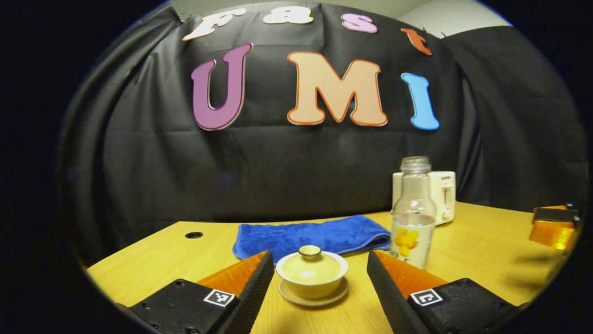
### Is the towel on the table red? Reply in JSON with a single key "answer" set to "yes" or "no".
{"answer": "no"}

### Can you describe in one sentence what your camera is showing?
A lidded cup on a saucer sits on a yellowish wooden table between two gripper fingers, with a blue towel, a clear bottle and a white object behind it, and colorful letters on a black cloth backdrop.

### Can you tell if the knobbed cream ceramic teacup lid at column 310, row 259 is more than 420 millimeters away from the camera? Reply YES or NO.
NO

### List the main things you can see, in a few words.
Lidded cup, saucer, blue towel, clear bottle, white object, table, colorful letters, black cloth, gripper fingers

